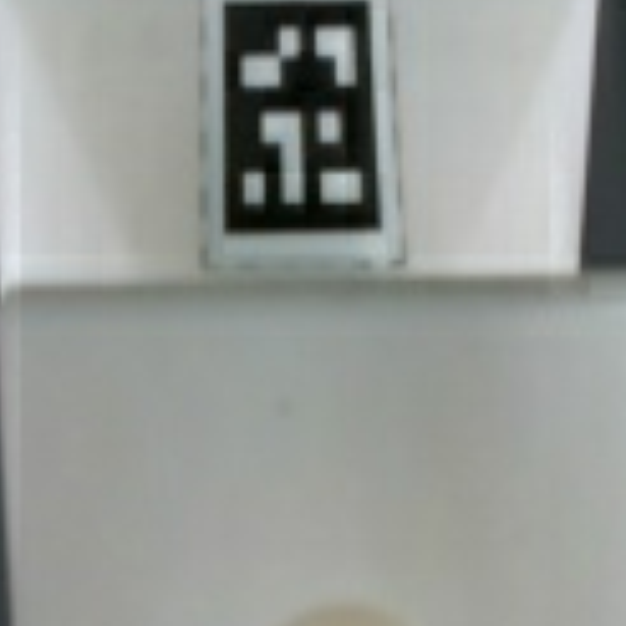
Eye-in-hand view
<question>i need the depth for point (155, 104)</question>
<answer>9.5 centimeters</answer>
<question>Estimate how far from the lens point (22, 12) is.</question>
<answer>9.4 centimeters</answer>
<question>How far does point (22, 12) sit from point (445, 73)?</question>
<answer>5.0 centimeters</answer>
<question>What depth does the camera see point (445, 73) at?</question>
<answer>9.8 centimeters</answer>
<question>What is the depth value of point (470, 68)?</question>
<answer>9.9 centimeters</answer>
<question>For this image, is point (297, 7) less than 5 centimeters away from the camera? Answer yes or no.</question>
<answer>no</answer>
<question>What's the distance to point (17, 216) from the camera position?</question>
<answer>9.7 centimeters</answer>
